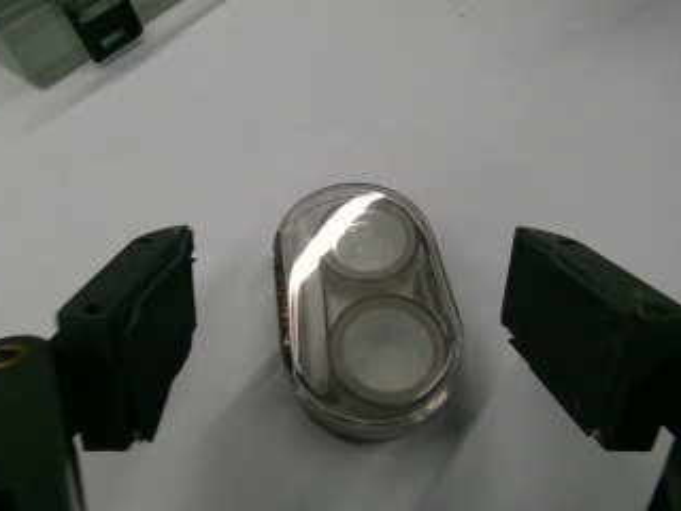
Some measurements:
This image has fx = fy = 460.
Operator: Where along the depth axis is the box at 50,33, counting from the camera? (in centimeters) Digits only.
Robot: 18.0
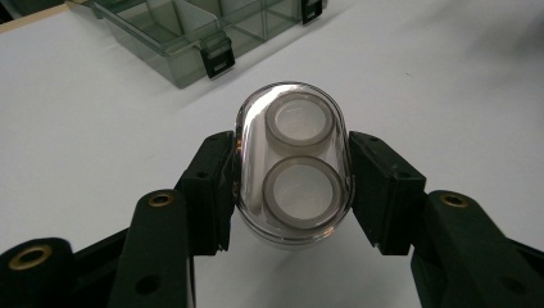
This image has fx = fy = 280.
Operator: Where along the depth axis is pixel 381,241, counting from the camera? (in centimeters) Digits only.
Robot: 8.0
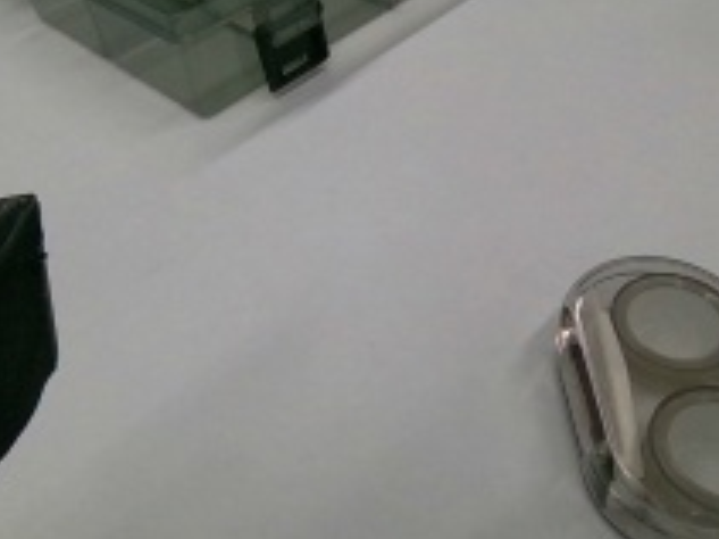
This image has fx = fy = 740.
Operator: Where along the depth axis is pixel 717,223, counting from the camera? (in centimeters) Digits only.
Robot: 20.0
